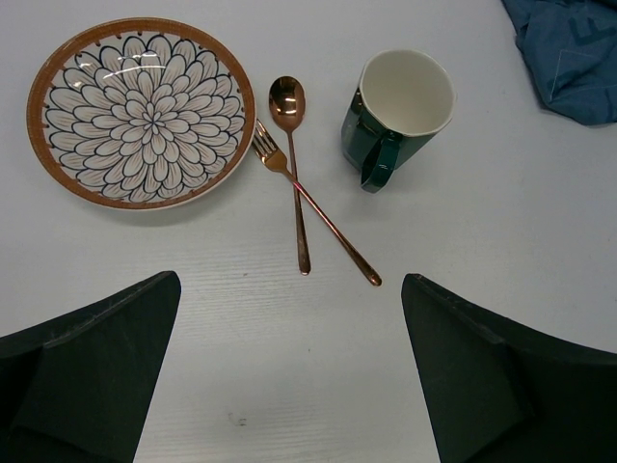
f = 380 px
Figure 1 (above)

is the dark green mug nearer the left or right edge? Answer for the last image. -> Right.
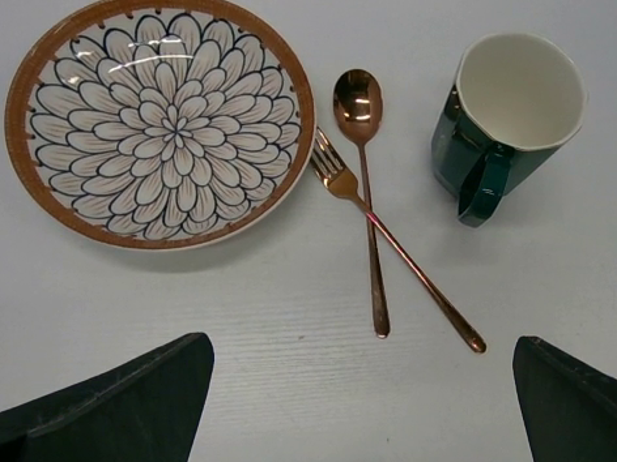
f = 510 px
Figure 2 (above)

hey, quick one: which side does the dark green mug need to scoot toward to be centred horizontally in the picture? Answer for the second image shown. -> Left.
